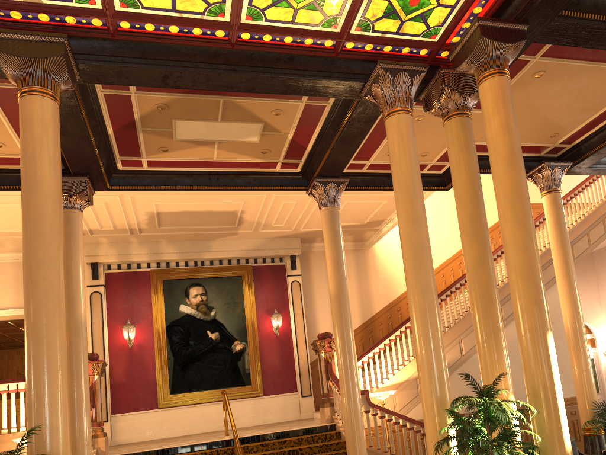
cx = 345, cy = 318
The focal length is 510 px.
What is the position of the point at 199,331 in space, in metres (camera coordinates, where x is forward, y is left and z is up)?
(13.00, 3.64, -0.31)

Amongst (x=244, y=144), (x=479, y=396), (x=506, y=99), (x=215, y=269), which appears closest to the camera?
(x=479, y=396)

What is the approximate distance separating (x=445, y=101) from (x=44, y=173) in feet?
15.2

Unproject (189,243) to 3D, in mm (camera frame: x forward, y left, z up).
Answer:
(12914, 3903, 1907)

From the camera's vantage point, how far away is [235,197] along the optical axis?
10.6 metres

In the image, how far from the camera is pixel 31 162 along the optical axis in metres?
4.93

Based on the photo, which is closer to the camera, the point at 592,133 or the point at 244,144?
the point at 244,144

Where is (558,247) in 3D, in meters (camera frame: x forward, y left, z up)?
(9.67, -4.03, 1.34)

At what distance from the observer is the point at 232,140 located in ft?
26.6

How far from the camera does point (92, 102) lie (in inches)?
259

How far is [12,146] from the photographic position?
7.47m

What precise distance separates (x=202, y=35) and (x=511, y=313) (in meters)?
8.52

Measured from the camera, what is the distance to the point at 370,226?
1359 centimetres

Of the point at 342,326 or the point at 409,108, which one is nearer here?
the point at 409,108

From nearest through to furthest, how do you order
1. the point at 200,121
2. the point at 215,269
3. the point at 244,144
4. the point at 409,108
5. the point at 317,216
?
1. the point at 409,108
2. the point at 200,121
3. the point at 244,144
4. the point at 317,216
5. the point at 215,269

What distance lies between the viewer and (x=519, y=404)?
16.2 feet

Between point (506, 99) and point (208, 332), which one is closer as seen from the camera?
point (506, 99)

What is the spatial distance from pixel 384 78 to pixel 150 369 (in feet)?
30.0

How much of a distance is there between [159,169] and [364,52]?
417cm

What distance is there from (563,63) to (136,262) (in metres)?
10.2

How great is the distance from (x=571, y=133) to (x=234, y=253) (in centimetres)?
812

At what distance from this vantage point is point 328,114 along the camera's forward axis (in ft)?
25.2

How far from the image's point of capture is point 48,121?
506cm
